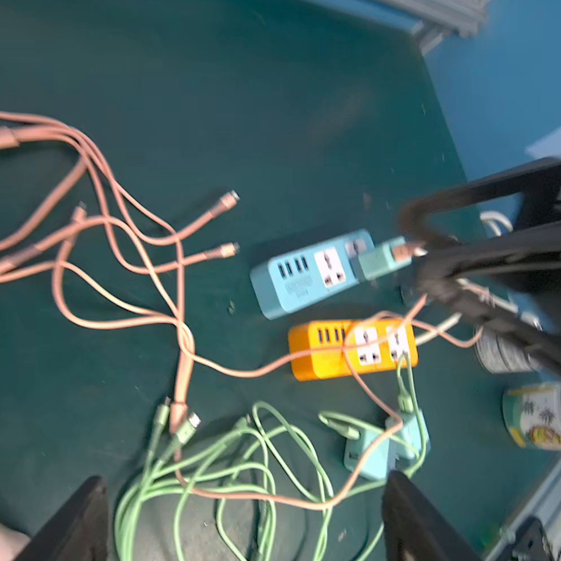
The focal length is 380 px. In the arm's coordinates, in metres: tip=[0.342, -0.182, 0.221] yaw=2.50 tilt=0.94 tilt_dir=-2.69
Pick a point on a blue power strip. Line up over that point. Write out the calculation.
Blue power strip: pixel (304, 275)
Where the gripper would land: (87, 432)
Error right in the image ≈ 0.174 m
Error up in the image ≈ 0.124 m
Image right, in the arm's axes = (cos(yaw), sin(yaw)) = (cos(2.50), sin(2.50)) = (-0.801, 0.598)
Image up, in the arm's axes = (-sin(yaw), cos(yaw)) = (-0.598, -0.801)
Move = error right × image right + error up × image up = 0.174 × (-0.801, 0.598) + 0.124 × (-0.598, -0.801) = (-0.214, 0.005) m
Goal = tip + move = (0.342, -0.182) + (-0.214, 0.005) = (0.128, -0.177) m
Distance to move = √((-0.214)² + 0.005²) = 0.214 m
Already lined up (within 0.02 m)? 0.214 ≥ 0.02, so no
